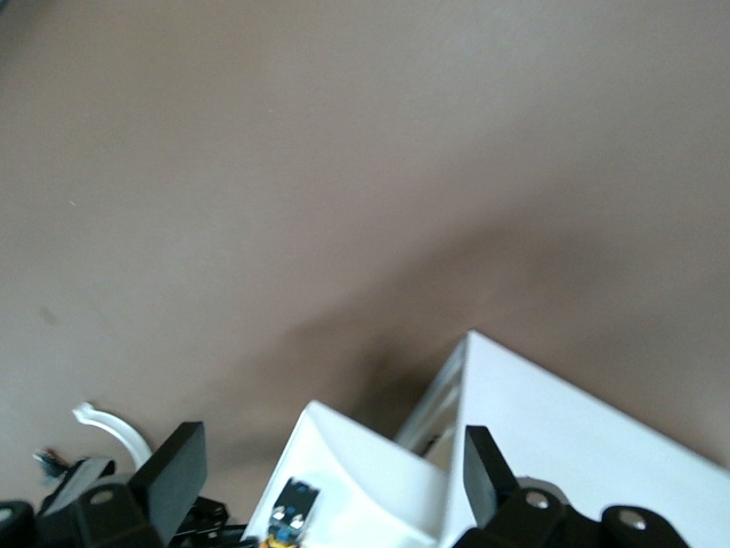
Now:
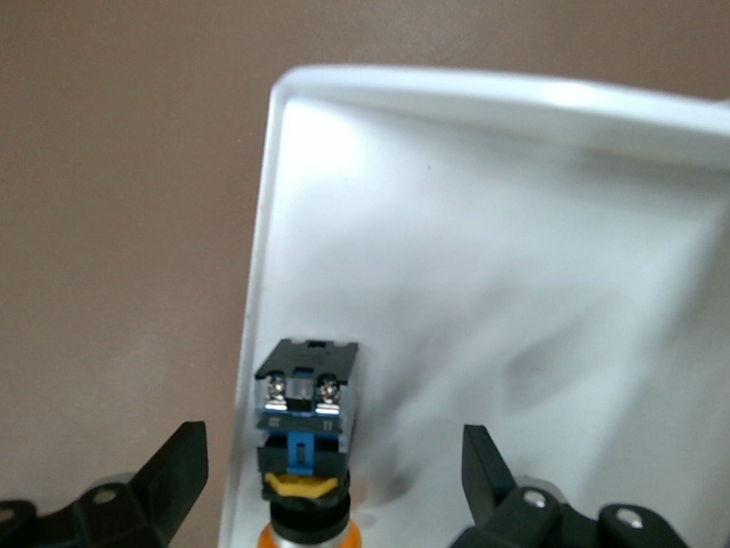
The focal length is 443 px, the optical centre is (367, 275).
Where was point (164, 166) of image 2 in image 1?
[236, 253]
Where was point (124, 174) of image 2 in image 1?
[209, 249]
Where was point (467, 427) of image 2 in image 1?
on the gripper
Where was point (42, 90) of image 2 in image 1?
[168, 184]
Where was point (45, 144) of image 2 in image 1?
[162, 215]
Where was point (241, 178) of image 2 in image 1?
[283, 277]
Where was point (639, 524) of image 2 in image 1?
on the gripper
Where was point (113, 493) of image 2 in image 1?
on the gripper
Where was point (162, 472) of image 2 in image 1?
on the gripper
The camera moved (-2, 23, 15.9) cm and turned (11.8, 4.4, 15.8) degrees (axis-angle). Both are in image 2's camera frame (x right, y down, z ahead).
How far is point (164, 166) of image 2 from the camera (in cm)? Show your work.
Match in image 1: (236, 253)
Lens distortion: small
Corrected for the turn = (236, 253) rotated by (-11.8, -4.4, -15.8) degrees = (207, 388)
Disparity in y = 388 - 166 = 222 px
Pixels from centre = 388 - 275 = 113 px
Depth = (focal length * move down - pixels from centre * move ahead) / disparity = (443 * 23 - 113 * 15.9) / 222 = (10189 - 1796.7) / 222 = 8392.3 / 222 = 37.8 cm
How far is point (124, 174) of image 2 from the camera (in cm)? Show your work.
Match in image 1: (209, 249)
Lens distortion: small
Corrected for the turn = (209, 249) rotated by (-11.8, -4.4, -15.8) degrees = (178, 392)
Disparity in y = 392 - 174 = 218 px
Pixels from centre = 392 - 275 = 117 px
Depth = (focal length * move down - pixels from centre * move ahead) / disparity = (443 * 23 - 117 * 15.9) / 218 = (10189 - 1860.3) / 218 = 8328.7 / 218 = 38.2 cm
